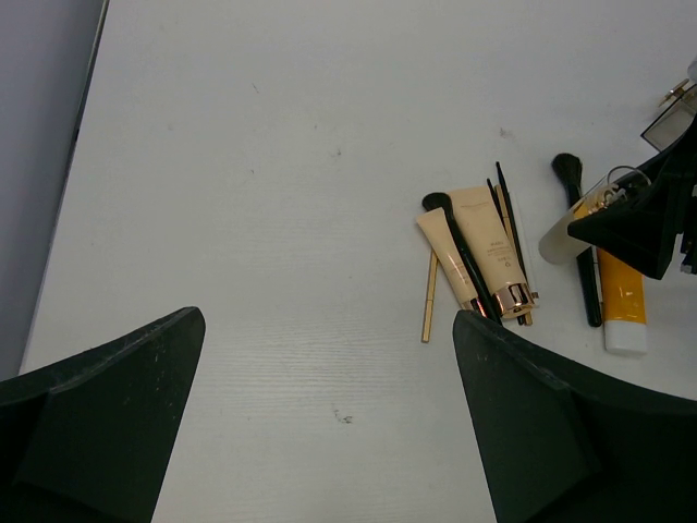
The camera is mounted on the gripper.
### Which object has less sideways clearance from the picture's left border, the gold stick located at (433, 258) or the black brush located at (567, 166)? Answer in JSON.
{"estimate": "the gold stick"}

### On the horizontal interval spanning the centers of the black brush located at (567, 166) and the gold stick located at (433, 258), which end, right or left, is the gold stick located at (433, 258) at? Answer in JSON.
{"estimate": "left"}

